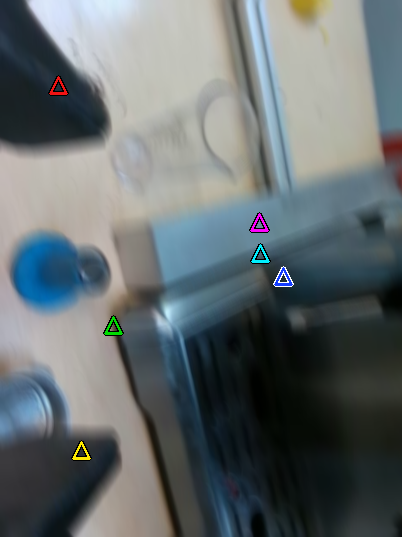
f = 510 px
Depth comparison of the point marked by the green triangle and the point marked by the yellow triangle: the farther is the point marked by the green triangle.
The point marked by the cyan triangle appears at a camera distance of 17.3 inches.
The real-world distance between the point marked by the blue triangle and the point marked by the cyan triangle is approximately 1.1 inches.
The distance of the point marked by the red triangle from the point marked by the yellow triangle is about 2.9 inches.
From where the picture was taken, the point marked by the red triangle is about 3.6 inches away.
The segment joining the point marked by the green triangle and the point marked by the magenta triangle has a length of 6.0 inches.
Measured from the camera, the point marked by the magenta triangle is 17.3 inches away.
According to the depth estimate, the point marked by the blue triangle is 16.9 inches from the camera.
